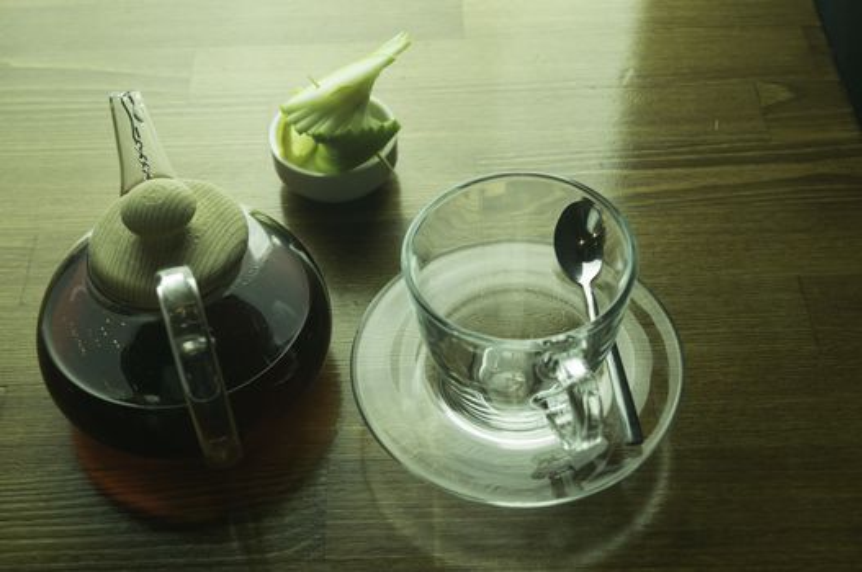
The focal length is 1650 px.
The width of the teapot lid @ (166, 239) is 0.066 m.
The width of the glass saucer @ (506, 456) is 0.137 m.
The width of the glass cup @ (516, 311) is 0.097 m.
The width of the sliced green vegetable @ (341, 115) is 0.046 m.
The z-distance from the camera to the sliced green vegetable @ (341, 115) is 0.780 m.
